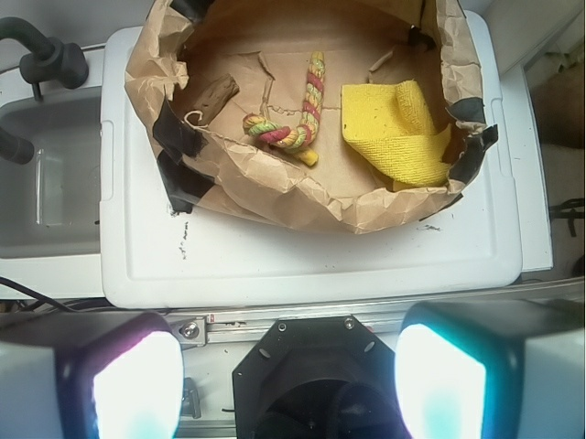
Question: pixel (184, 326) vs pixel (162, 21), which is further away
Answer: Pixel (184, 326).

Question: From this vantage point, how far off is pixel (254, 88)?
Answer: 11.7 inches.

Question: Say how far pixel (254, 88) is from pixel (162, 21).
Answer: 4.7 inches.

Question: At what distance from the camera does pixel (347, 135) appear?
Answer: 11.2 inches.

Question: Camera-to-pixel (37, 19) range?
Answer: 11.2 inches.

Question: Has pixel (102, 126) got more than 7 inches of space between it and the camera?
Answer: Yes.

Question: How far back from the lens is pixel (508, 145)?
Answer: 11.3 inches.

